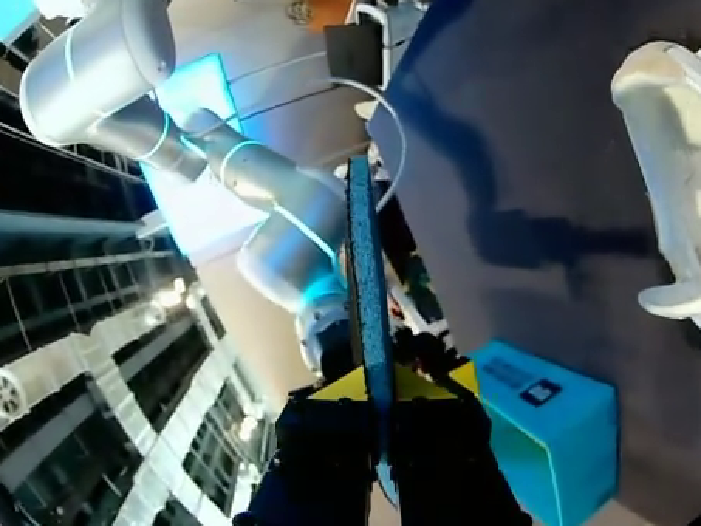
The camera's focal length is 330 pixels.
which is nearer, point (116, 356) or point (198, 104)
Point (198, 104).
Need depth of point (240, 85) from the camera. Answer in meters.
1.76 meters.
Of point (494, 355) and point (184, 322), which is a longer way from the camera?
Point (184, 322).
